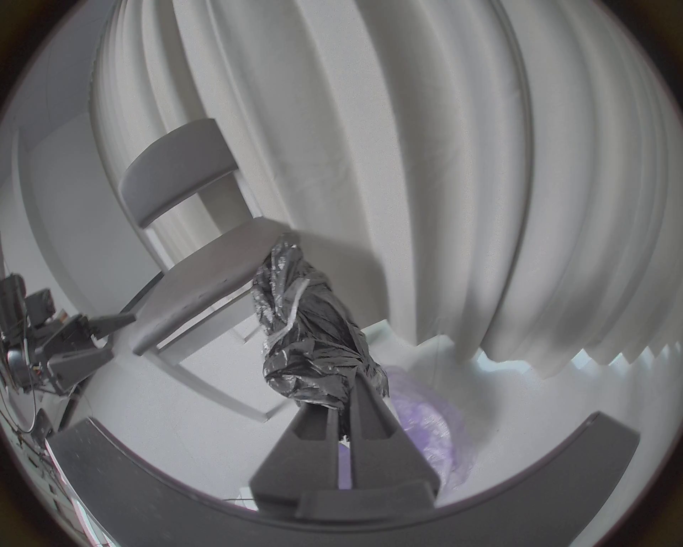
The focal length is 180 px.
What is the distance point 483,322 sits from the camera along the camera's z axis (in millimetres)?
309

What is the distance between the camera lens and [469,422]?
1.044 feet

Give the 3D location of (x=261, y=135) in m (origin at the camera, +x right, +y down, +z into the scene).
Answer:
(-0.140, -0.244, 0.262)

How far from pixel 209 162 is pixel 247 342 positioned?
0.710 metres

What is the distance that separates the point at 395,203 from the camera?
0.282m

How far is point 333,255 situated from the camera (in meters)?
0.434

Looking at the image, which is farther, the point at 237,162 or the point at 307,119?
the point at 237,162

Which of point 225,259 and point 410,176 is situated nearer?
point 410,176

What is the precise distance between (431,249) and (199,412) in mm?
923

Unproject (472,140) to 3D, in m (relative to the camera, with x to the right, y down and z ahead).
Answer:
(0.193, -0.196, 0.198)

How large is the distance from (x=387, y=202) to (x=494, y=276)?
0.708 feet

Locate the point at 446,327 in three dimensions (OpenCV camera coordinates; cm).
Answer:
(29.7, 15.0, 46.7)

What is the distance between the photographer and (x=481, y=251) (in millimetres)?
264

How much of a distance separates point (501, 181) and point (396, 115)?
0.152 metres

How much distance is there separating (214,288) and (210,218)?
0.494 m

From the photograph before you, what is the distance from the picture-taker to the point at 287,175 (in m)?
0.314

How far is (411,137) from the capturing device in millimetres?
205

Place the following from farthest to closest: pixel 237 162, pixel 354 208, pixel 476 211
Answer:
pixel 237 162 → pixel 354 208 → pixel 476 211

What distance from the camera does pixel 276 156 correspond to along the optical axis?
0.290 metres

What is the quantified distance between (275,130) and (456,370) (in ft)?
2.303

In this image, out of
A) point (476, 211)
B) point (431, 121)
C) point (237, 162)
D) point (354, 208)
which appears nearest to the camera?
point (431, 121)

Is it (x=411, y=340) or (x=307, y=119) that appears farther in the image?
(x=411, y=340)

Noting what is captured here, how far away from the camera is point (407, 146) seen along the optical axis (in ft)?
0.690
